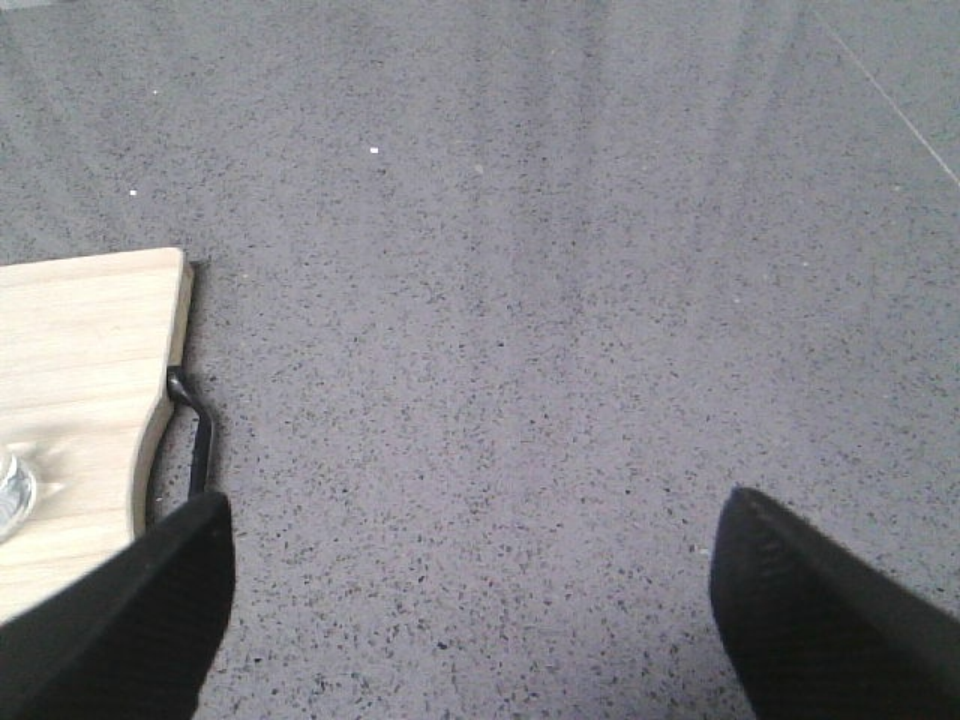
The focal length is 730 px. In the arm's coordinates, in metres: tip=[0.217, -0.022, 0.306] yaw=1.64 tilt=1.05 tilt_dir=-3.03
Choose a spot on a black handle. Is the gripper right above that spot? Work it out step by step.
Black handle: at (203, 435)
Spot straight below the gripper: below the image
Offset right in the image ≈ -0.144 m
Offset up in the image ≈ 0.139 m
Image right, in the arm's axes = (cos(yaw), sin(yaw)) = (cos(1.64), sin(1.64)) = (-0.069, 0.998)
Image up, in the arm's axes = (-sin(yaw), cos(yaw)) = (-0.998, -0.069)
Move = offset right * image right + offset up * image up = -0.144 * (-0.069, 0.998) + 0.139 * (-0.998, -0.069) = (-0.129, -0.153) m
Target = tip + move = (0.217, -0.022) + (-0.129, -0.153) = (0.088, -0.175) m
Distance to move = sqrt((-0.129)^2 + (-0.153)^2) = 0.200 m
Lined up (within 0.02 m)? 0.200 >= 0.02, so no
